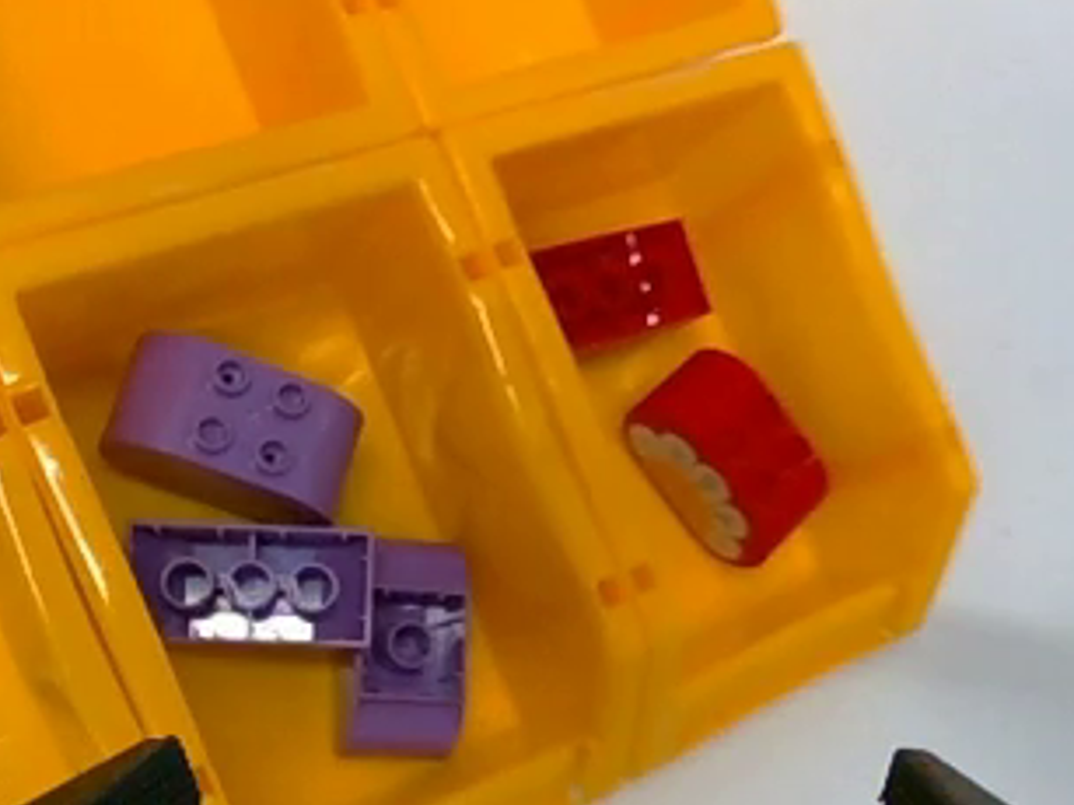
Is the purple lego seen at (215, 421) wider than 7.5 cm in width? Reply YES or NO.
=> NO
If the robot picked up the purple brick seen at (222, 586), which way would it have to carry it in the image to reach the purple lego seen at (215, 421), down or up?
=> up
